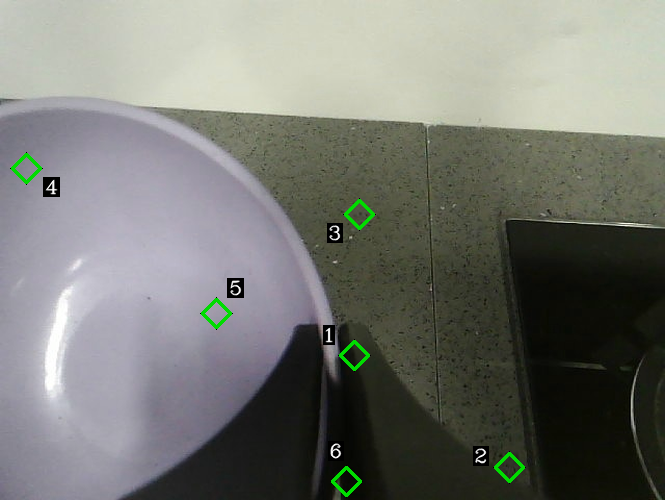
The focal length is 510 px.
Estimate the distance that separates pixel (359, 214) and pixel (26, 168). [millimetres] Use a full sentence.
The 3D distance between pixel (359, 214) and pixel (26, 168) comes to 298 mm.

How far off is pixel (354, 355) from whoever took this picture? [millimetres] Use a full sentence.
From the viewpoint of this photo, pixel (354, 355) is 100 mm away.

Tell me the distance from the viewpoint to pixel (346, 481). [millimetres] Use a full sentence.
Relative to the camera, pixel (346, 481) sits at a depth of 92 mm.

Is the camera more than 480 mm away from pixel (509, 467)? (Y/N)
N

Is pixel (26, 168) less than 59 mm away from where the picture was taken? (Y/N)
N

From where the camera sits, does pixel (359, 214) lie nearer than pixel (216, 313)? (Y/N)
N

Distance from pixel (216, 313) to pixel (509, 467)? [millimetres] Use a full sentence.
The 3D distance between pixel (509, 467) and pixel (216, 313) comes to 246 mm.

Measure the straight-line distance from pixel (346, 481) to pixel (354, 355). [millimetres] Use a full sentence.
Between pixel (346, 481) and pixel (354, 355), the distance is 22 mm.

